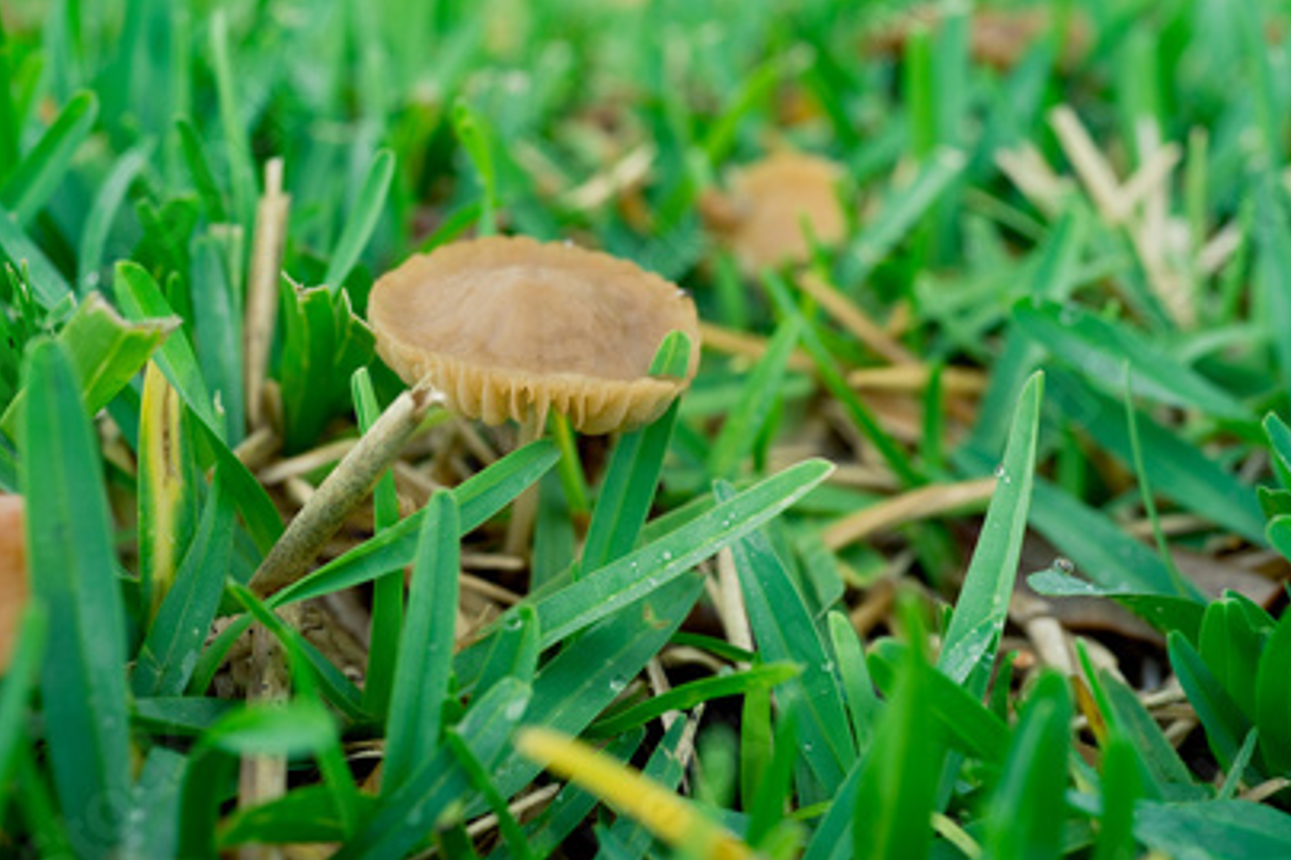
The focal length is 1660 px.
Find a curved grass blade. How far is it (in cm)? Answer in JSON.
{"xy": [78, 602], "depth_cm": 13.0}
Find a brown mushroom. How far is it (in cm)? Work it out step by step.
Position in the image: (532, 330)
Endpoints: (372, 308), (695, 356)
Size in pixels = √((695 - 372)² + (356 - 308)²) = 327 px
Actual size ≈ 3.2 cm
Distance = focal length × actual size / size in pixels = 1660 × 3.2 / 327 = 16.2 cm
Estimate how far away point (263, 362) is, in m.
0.181
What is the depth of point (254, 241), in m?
0.190
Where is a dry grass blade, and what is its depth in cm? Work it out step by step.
Position in the image: (909, 509)
Endpoints: (826, 535), (995, 484)
Size in pixels = √((995 - 826)² + (535 - 484)²) = 177 px
Actual size ≈ 2.0 cm
Distance = focal length × actual size / size in pixels = 1660 × 2.0 / 177 = 18.8 cm
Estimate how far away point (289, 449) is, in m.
0.179
